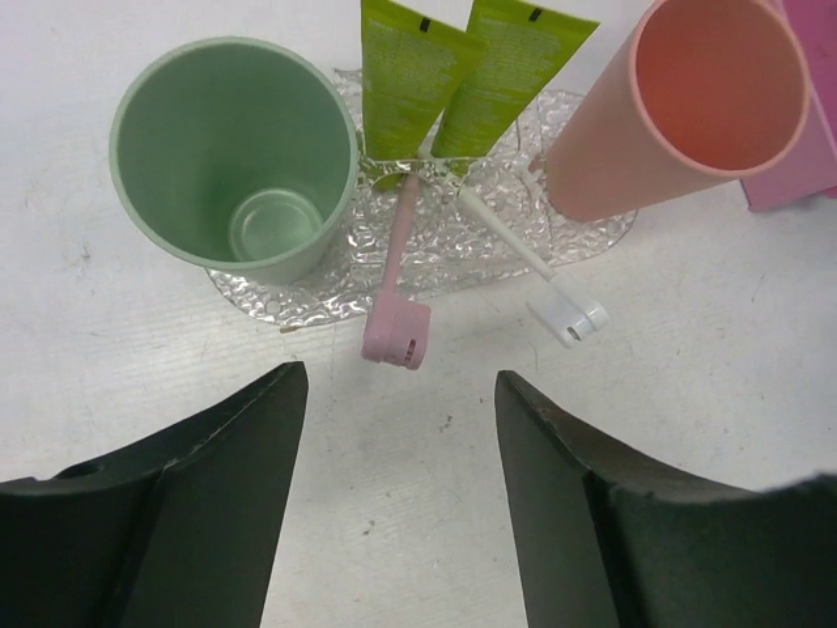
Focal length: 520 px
What forward distance along the approach axis separates the fingertips from the green cup, in inches? A rough figure will do.
6 in
Would moving the gripper 0.5 in in its pointing direction leave it still before the pink toothbrush at (396,334)?
yes
From the jaws, how far left or right is the green cup, in inches? A rough figure will do.
3 in left
